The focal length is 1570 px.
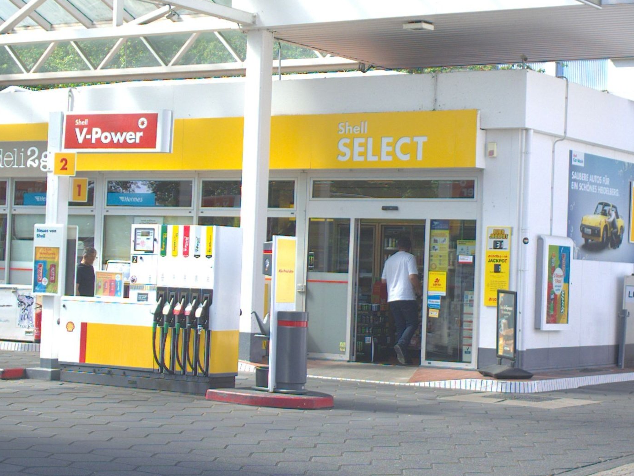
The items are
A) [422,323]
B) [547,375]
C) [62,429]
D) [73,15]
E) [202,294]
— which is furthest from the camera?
[73,15]

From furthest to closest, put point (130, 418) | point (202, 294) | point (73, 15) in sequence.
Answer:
point (73, 15) > point (202, 294) > point (130, 418)

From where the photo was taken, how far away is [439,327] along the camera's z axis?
22535 millimetres

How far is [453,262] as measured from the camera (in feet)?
73.6

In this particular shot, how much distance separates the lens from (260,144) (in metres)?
23.1

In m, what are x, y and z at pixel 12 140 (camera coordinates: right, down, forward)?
(-5.18, -1.64, 26.67)

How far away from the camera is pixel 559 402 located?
741 inches

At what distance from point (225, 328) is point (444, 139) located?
566cm

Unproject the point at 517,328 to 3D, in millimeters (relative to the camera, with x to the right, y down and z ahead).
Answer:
(2711, 1222, 21286)

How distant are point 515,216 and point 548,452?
8251 mm

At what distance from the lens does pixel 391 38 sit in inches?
930

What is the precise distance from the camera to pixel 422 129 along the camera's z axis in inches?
881

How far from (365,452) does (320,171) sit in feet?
35.1

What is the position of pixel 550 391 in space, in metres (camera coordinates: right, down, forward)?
(3.05, 2.00, 20.56)

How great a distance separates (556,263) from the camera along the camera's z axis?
73.0 feet

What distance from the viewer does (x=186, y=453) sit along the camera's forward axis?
12626mm

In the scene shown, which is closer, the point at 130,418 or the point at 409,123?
the point at 130,418

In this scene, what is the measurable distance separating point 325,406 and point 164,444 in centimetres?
425

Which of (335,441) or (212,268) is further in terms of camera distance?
(212,268)

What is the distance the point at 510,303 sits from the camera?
21.9 m

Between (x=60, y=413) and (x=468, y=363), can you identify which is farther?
(x=468, y=363)

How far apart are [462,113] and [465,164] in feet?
2.36

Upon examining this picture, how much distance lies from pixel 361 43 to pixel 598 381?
643 centimetres
